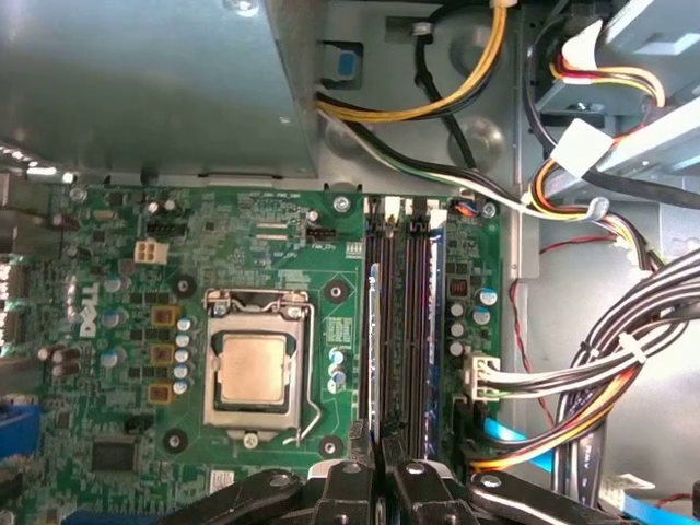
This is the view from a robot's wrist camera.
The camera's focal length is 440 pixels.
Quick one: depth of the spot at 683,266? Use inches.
Roughly 6.1 in.
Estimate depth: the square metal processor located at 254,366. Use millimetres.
Roughly 206 mm.
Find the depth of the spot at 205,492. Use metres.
Roughly 0.208 m.
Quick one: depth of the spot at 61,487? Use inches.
Roughly 8.2 in.
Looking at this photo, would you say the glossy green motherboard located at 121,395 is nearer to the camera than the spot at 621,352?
No.
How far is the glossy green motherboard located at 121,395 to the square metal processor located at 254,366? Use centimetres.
Roughly 6.8 cm.
